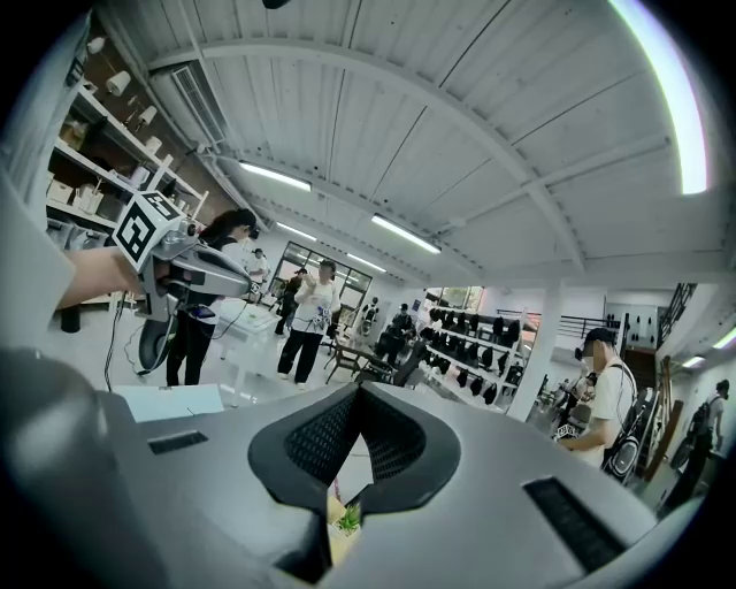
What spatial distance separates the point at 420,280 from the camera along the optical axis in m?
4.546

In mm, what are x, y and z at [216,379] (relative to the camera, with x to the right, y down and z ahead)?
(-1576, 879, 1379)

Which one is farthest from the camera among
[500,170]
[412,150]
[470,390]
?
[470,390]

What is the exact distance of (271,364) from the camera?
7.309 ft

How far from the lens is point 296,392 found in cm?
184.1

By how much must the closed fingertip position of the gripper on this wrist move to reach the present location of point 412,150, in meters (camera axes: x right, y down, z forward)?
(0.459, -1.506, 1.304)

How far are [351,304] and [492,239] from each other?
335.9 centimetres

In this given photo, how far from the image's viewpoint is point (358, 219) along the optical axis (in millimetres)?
3282

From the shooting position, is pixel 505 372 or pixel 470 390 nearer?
pixel 505 372

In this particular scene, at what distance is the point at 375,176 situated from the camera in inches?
78.33

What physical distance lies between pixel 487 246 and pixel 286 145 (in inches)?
128.86

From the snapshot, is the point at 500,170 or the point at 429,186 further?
the point at 429,186

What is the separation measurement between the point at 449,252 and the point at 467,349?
1.697 m

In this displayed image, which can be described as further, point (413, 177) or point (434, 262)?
point (434, 262)

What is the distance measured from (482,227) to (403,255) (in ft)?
7.408

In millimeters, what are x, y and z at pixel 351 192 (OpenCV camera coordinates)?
(-246, -1613, 2490)

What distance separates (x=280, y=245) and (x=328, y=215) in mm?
1836

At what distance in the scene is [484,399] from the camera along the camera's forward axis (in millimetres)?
1703

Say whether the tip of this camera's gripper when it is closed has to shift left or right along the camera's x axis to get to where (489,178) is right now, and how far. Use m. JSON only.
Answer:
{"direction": "right", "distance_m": 1.213}

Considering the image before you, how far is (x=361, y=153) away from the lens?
5.487 ft

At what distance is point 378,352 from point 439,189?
8.654ft

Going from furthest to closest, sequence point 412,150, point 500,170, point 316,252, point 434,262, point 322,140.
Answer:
point 316,252
point 434,262
point 322,140
point 412,150
point 500,170

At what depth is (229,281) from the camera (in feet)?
0.572

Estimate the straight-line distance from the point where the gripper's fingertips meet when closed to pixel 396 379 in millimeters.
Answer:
2020

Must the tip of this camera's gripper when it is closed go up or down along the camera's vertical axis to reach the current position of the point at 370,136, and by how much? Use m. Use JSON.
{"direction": "up", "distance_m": 1.670}

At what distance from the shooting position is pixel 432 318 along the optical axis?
3.345m

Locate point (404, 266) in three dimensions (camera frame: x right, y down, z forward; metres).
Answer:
(0.983, -0.768, 4.496)
